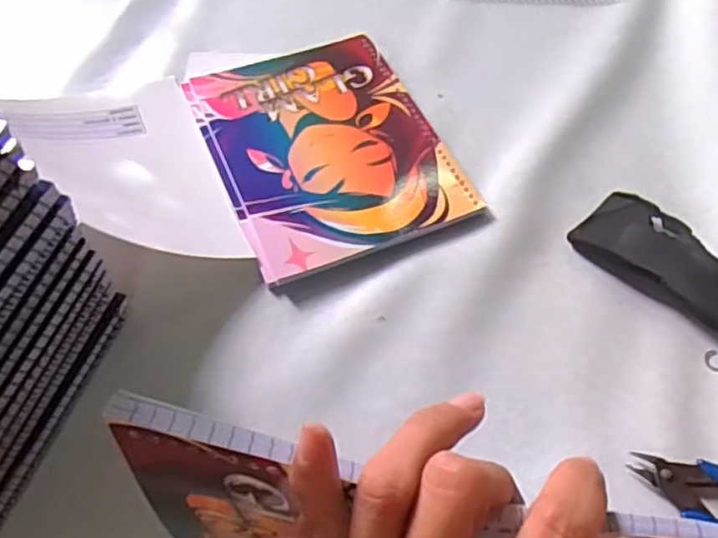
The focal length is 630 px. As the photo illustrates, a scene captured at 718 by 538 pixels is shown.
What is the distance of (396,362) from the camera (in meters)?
0.36

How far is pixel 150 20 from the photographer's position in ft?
1.76

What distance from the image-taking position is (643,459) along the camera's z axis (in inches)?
12.86

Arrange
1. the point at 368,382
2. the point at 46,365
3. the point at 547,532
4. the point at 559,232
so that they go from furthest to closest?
1. the point at 559,232
2. the point at 368,382
3. the point at 46,365
4. the point at 547,532

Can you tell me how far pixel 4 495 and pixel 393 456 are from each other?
235mm

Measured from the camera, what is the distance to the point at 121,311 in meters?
0.37

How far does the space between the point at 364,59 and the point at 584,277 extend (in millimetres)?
238

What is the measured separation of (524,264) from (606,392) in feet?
0.31

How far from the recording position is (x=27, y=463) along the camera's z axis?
32.5 cm

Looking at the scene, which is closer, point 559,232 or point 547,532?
point 547,532

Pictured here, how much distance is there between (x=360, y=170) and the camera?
0.43 meters

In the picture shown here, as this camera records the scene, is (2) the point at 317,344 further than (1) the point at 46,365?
Yes

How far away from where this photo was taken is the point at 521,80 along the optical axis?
492 mm

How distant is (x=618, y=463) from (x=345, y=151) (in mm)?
261

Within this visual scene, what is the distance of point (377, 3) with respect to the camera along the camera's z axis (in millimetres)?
550

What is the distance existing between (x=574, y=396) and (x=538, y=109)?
0.759 feet

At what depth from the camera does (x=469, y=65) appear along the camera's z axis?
1.650ft

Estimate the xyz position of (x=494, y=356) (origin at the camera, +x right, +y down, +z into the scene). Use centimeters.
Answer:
(7.9, 5.1, 36.2)

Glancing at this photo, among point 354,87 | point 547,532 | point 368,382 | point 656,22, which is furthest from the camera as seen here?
point 656,22

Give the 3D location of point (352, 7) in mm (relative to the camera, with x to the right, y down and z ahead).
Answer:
(-6, -230, 549)

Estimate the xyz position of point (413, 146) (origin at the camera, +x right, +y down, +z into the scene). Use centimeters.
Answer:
(3.8, -8.7, 43.9)

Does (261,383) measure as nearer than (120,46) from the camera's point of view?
Yes

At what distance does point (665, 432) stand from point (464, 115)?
0.26m
